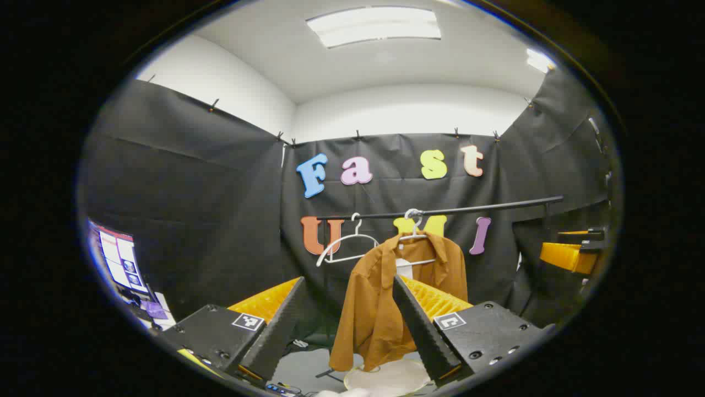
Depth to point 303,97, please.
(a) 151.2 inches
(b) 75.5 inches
b
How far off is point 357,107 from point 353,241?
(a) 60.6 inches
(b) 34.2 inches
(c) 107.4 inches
a
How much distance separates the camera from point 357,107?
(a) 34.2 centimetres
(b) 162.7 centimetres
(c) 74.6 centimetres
b
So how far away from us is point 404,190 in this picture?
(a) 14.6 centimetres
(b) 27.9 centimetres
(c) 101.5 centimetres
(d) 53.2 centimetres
c
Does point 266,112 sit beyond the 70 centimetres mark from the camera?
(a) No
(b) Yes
b
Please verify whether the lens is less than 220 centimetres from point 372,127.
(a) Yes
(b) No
a
